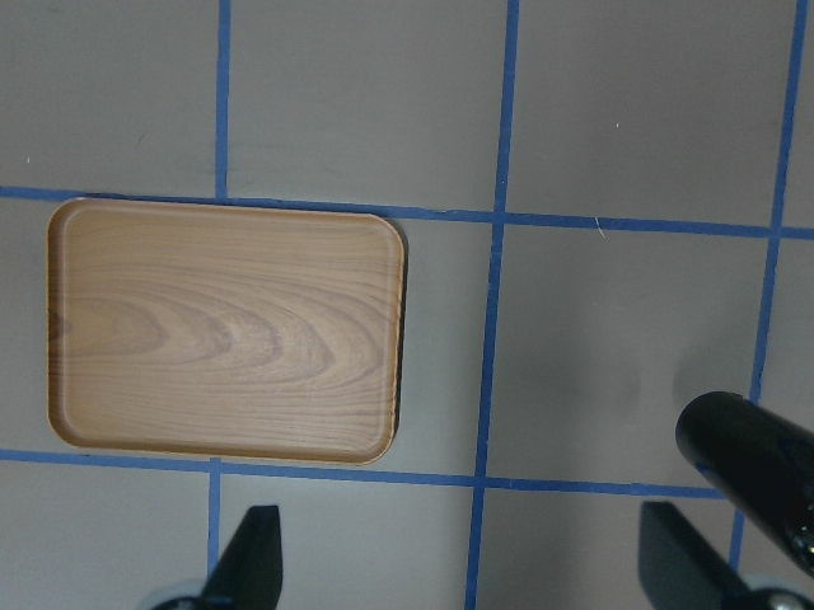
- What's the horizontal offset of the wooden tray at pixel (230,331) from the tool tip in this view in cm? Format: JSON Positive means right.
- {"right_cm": -17.6}
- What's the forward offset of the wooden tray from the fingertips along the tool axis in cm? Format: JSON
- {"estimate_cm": 36.8}
